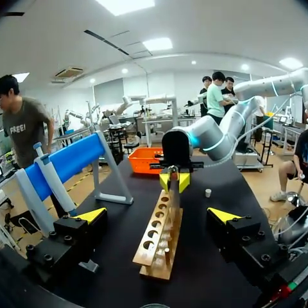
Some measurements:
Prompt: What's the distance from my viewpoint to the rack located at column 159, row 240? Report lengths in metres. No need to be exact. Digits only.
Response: 0.24

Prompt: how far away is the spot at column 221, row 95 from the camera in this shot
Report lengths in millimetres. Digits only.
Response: 1891

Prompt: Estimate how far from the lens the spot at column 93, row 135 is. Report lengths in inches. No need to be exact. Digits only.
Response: 15

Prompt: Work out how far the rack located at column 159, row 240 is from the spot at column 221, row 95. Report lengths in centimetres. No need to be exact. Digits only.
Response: 228

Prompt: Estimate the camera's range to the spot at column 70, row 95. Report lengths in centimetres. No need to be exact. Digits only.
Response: 444

